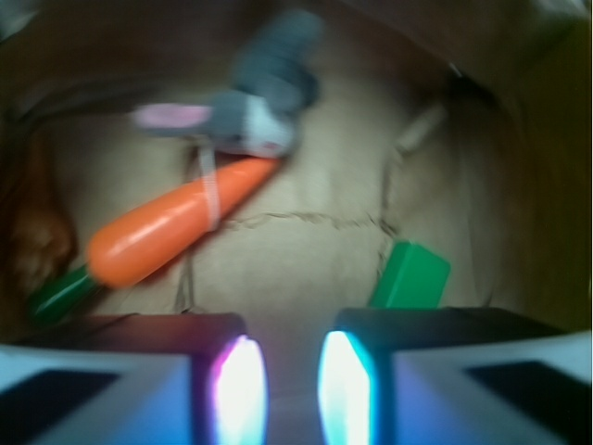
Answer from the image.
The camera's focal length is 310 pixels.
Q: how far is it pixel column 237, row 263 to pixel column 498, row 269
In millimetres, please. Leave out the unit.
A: 155
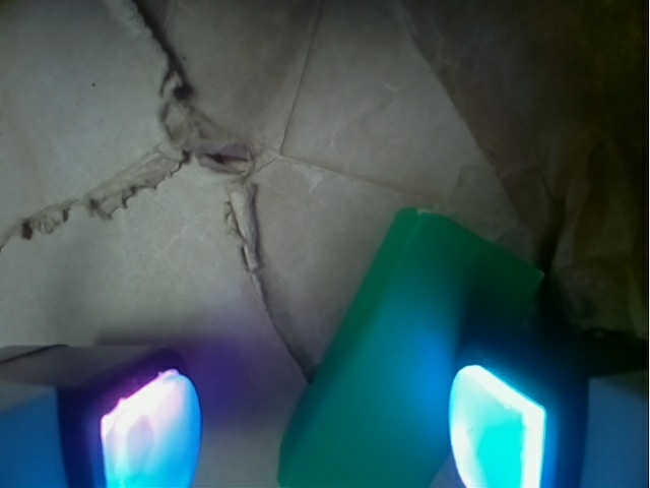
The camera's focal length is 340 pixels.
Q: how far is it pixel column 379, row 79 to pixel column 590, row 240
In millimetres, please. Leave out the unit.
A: 64
